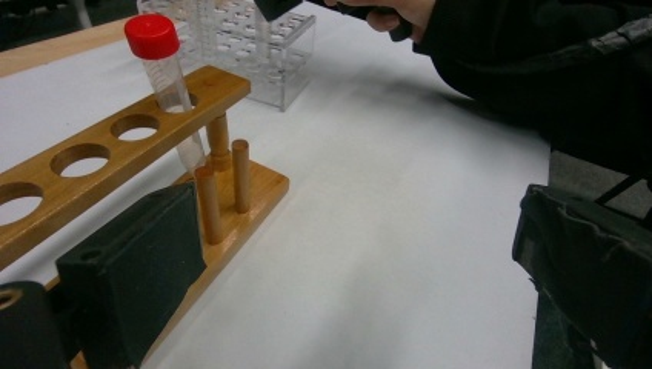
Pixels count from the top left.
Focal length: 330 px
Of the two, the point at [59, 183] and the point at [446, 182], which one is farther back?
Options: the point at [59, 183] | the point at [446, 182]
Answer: the point at [446, 182]
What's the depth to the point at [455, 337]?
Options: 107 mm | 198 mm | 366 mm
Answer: 198 mm
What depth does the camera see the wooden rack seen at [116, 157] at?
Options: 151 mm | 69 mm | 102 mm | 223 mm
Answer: 151 mm
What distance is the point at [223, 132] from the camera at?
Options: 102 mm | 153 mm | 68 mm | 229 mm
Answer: 229 mm
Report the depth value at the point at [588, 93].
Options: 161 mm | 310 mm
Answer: 310 mm
